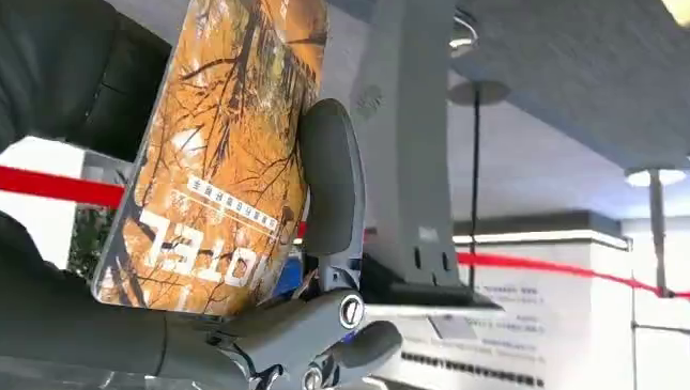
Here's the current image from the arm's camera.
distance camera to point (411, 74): 123 cm
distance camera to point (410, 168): 119 cm
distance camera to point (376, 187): 121 cm
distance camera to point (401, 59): 121 cm
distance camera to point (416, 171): 121 cm
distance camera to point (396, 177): 116 cm
